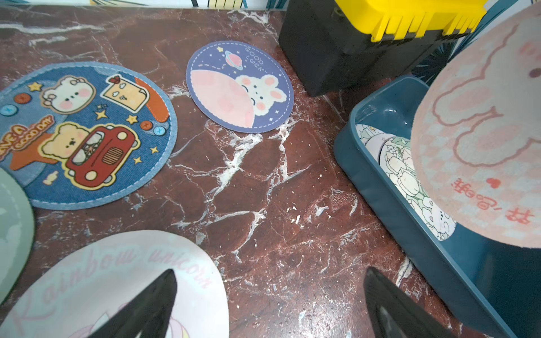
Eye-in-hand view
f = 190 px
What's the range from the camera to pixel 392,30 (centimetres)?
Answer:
about 24 centimetres
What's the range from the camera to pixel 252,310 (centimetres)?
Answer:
about 21 centimetres
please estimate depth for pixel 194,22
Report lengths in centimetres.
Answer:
about 33 centimetres
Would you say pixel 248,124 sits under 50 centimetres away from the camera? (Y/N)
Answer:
Y
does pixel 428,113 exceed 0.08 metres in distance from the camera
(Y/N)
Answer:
Y
